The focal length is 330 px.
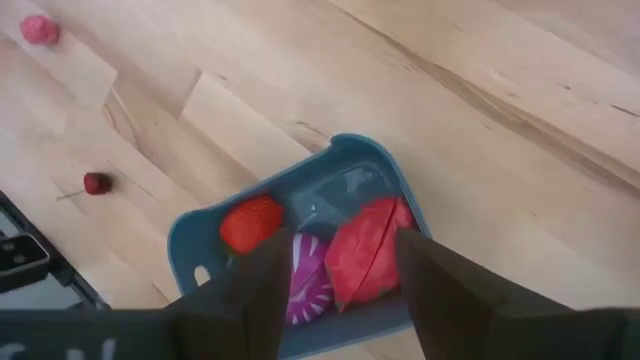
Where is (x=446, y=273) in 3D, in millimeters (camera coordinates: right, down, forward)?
(29, 21, 73)

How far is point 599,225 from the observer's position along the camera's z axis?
0.599 ft

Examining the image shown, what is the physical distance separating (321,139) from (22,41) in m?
0.331

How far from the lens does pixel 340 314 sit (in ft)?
0.643

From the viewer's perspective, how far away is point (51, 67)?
31.2cm

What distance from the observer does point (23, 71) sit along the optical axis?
32.5 centimetres

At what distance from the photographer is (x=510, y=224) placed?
0.196 metres

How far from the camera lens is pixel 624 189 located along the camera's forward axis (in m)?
0.178

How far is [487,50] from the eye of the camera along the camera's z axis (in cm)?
19.4

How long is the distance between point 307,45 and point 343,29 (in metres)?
0.027

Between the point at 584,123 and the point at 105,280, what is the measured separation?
398mm

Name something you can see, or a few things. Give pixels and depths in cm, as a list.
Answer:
- strawberry (250, 222): 21.3 cm

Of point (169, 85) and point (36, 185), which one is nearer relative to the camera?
point (169, 85)

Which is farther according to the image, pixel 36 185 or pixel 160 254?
pixel 36 185

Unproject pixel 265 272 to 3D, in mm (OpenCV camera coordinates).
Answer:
(-12, 20, 72)

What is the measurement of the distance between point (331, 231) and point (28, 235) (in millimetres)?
310

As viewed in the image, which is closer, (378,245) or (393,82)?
(378,245)

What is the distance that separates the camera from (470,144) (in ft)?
0.657
